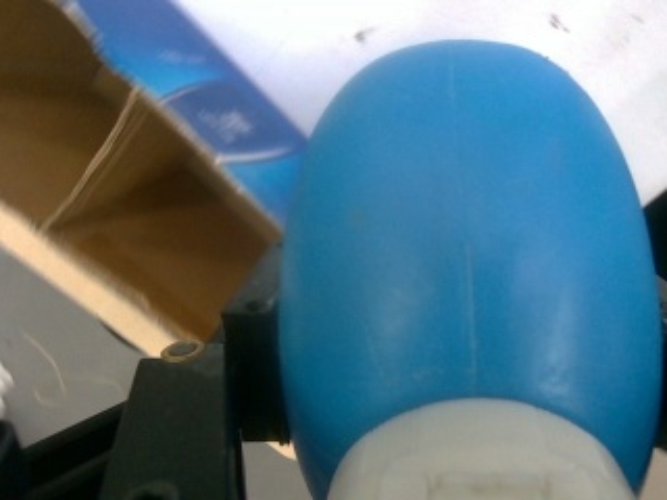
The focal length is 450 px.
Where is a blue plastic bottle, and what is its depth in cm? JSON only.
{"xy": [472, 290], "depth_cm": 6.3}
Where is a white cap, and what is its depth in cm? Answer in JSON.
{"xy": [465, 448], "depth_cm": 5.2}
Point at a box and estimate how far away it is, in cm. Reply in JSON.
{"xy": [128, 148], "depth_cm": 23.9}
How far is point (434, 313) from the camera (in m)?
0.063
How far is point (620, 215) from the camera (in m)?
0.071
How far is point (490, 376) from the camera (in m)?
0.060
